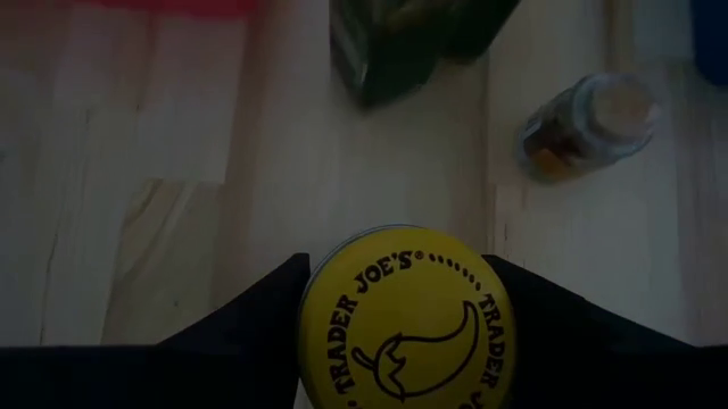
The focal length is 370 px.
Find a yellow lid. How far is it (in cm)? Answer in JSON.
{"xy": [407, 331], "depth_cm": 7.1}
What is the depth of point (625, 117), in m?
0.15
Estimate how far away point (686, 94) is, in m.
0.22
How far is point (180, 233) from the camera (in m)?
0.18
